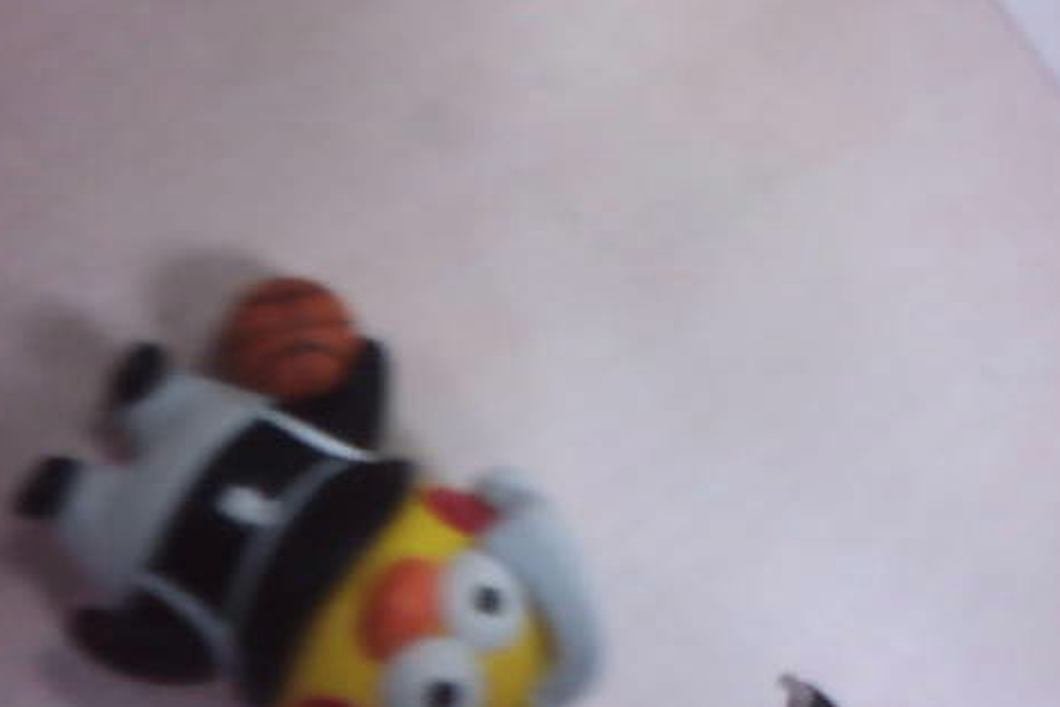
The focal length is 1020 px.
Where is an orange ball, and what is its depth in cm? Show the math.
Pixel: (290, 342)
Opposite edges: (231, 313), (352, 365)
Apparent size = √((352 - 231)² + (365 - 313)²) = 132 px
Real size ≈ 1.5 cm
Depth = focal length × real size / apparent size = 1020 × 1.5 / 132 = 11.6 cm
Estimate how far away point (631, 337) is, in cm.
13.6
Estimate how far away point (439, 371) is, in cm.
12.9
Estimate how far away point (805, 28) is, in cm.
14.3
